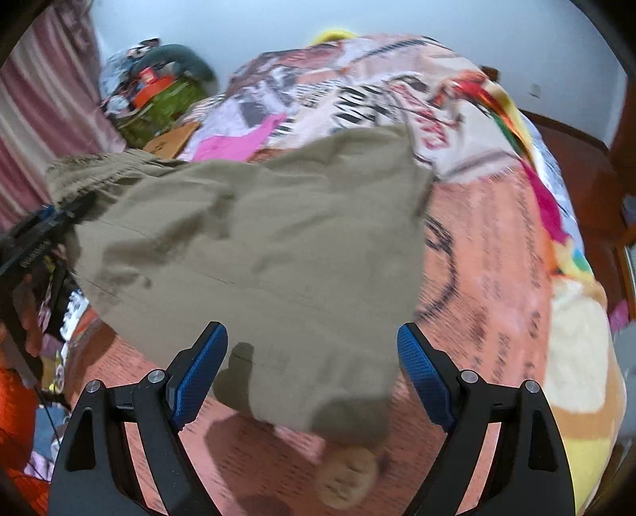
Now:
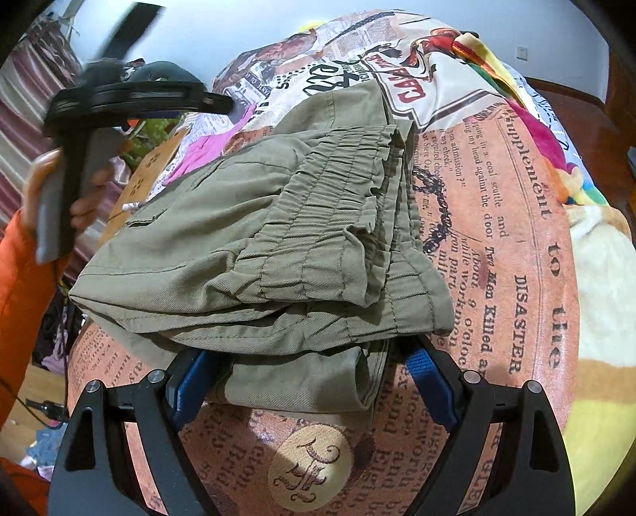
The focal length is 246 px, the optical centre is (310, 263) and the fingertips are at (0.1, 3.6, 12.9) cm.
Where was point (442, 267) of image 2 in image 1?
[446, 323]
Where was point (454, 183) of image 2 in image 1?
[464, 241]
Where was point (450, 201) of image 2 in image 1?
[458, 260]
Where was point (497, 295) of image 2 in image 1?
[485, 349]
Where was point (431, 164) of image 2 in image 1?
[446, 218]
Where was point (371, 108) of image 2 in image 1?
[399, 154]
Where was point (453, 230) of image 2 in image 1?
[458, 290]
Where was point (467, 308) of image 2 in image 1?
[461, 357]
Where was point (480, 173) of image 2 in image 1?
[487, 236]
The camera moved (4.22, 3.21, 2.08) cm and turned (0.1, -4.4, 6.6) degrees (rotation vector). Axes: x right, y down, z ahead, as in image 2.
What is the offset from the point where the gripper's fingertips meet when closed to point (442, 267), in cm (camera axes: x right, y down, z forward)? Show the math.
Same point in image 1: (446, 323)
Lens distortion: too large to triangulate
Depth by eye ≈ 13.9 cm
Right of the camera ≈ 8.3 cm
Down from the camera ≈ 0.2 cm
From the fingertips = (right, down, depth) - fingertips = (8.3, 0.2, 13.9) - (0.1, 3.6, 12.9) = (8.2, -3.4, 1.0) cm
Between the fingers? no
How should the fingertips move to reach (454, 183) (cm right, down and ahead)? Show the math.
Same point in image 1: (464, 241)
Lens distortion: too large to triangulate
Depth by eye ≈ 19.1 cm
Right of the camera ≈ 13.4 cm
Down from the camera ≈ -7.5 cm
From the fingertips = (right, down, depth) - fingertips = (13.4, -7.5, 19.1) - (0.1, 3.6, 12.9) = (13.3, -11.1, 6.2) cm
Between the fingers? no
